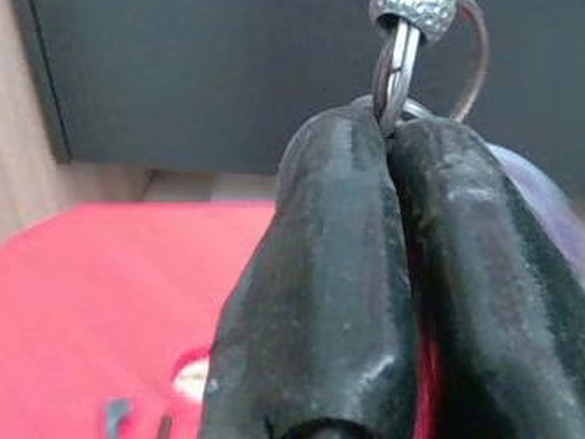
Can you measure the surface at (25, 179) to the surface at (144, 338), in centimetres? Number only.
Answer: 50.8
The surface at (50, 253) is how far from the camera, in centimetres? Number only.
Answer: 42.7
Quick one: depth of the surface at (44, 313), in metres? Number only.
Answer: 0.392
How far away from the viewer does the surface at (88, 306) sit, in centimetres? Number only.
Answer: 39.6
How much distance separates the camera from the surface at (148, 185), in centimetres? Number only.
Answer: 115.6
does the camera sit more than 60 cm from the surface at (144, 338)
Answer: no
